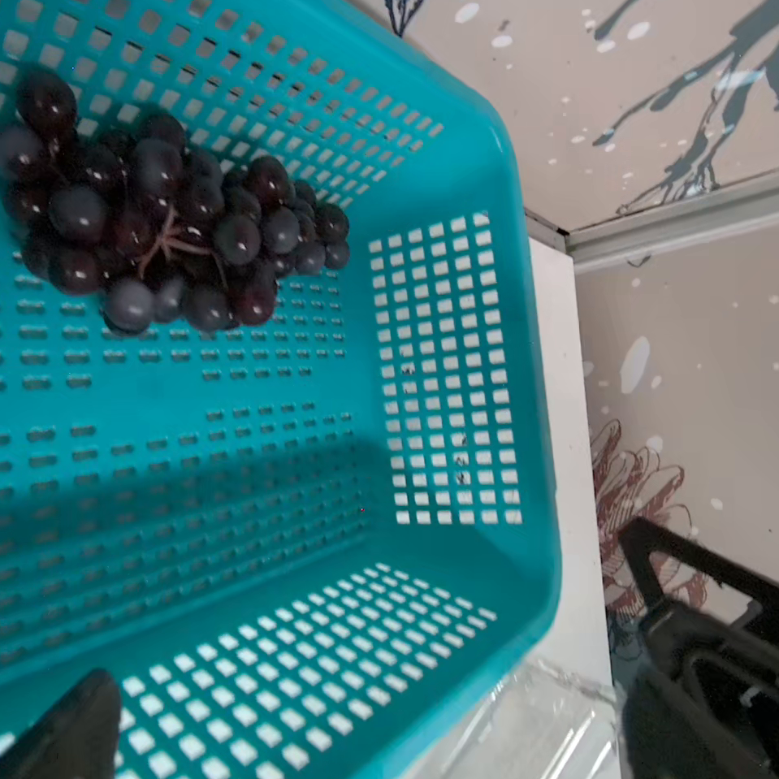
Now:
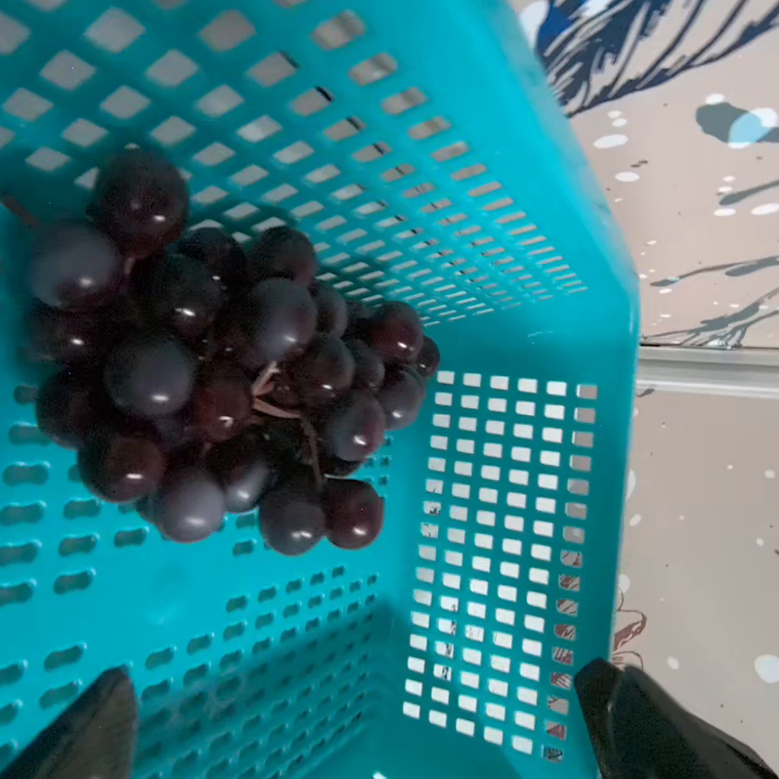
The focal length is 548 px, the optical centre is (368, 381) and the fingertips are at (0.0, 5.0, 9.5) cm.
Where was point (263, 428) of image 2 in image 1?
[184, 262]
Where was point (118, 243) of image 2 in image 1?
[39, 133]
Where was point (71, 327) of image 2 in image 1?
[30, 199]
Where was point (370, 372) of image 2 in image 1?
[244, 204]
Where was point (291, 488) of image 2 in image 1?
[201, 287]
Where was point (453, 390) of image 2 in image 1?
[383, 254]
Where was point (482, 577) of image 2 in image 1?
[433, 396]
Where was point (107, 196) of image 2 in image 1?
[22, 103]
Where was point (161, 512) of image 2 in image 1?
[110, 304]
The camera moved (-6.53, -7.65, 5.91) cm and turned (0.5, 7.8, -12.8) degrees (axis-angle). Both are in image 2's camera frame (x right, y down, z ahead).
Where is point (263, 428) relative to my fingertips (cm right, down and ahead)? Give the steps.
Match in image 1: (184, 262)
Lens distortion: small
Corrected for the turn = (184, 262) rotated by (-0.5, -7.8, 12.8) degrees = (131, 212)
Parallax in y = 212 - 428 = -216 px
Pixels from centre = 212 - 381 = -169 px
Depth = (focal length * move down - pixels from centre * move ahead) / parallax = (548 * (-7.65) - (-169) * 5.91) / (-216) = (-4192.2 - (-998.79)) / (-216) = -3193.41 / (-216) = 14.8 cm
Right of the camera = (x - centre x) * depth / focal length = (263 - 368) * 14.8 / 548 = -2.8 cm
Down from the camera = (y - centre y) * depth / focal length = (428 - 381) * 14.8 / 548 = 1.3 cm
From the fingertips = (right, down, depth) - fingertips = (-2.8, 1.3, 14.8) - (0.0, 5.0, 9.5) = (-2.8, -3.7, 5.3) cm
If I closed now, would that point be between the fingertips? no
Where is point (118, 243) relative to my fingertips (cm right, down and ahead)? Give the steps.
Match in image 1: (39, 133)
Lens distortion: small, but non-square pixels can throw off triangulation
Depth: about 11.1 cm
Right of the camera: about -5.1 cm
Down from the camera: about -2.6 cm
From the fingertips = (right, down, depth) - fingertips = (-5.1, -2.6, 11.1) - (0.0, 5.0, 9.5) = (-5.1, -7.6, 1.6) cm
If I closed now, would that point be between the fingertips? no
